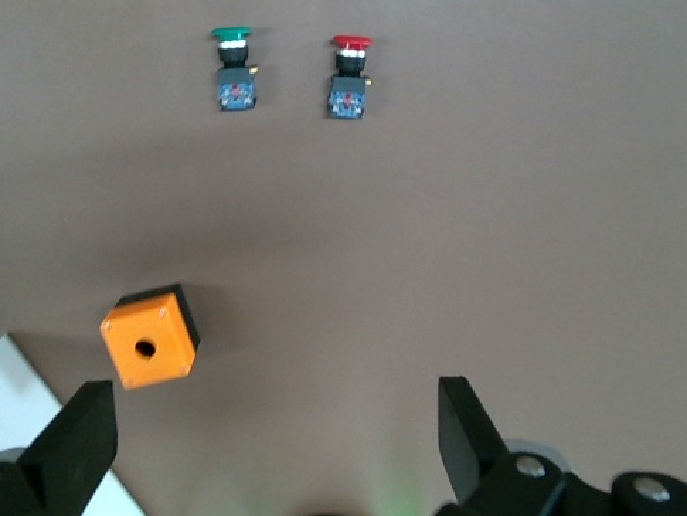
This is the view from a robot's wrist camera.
Someone wants to drag the orange box located at column 150, row 335 to the red cap located at column 356, row 43. Do they drag it right or left in the picture? Right
Looking at this image, if the gripper moves 70 cm forward, will the fingertips stop short of the orange box located at column 150, row 335? No
Within the camera frame, is the orange box located at column 150, row 335 situated up or down from the red cap located at column 356, row 43? Down
